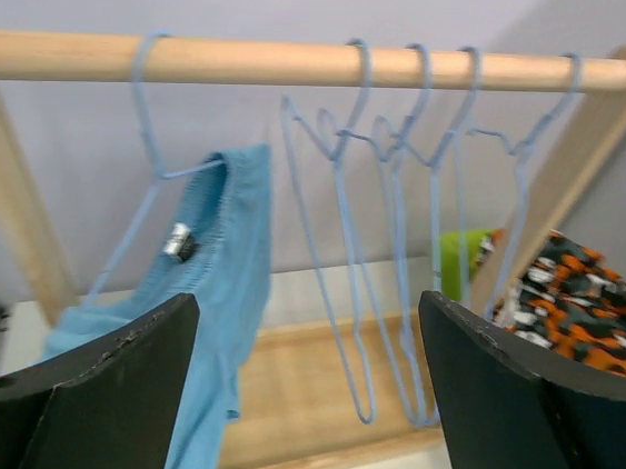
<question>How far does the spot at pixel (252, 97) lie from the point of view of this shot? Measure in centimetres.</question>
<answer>Roughly 61.6 centimeters.</answer>
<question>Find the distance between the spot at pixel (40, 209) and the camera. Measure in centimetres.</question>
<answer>Roughly 33.5 centimeters.</answer>
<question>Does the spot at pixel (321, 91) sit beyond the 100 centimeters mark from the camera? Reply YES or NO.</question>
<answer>NO.</answer>
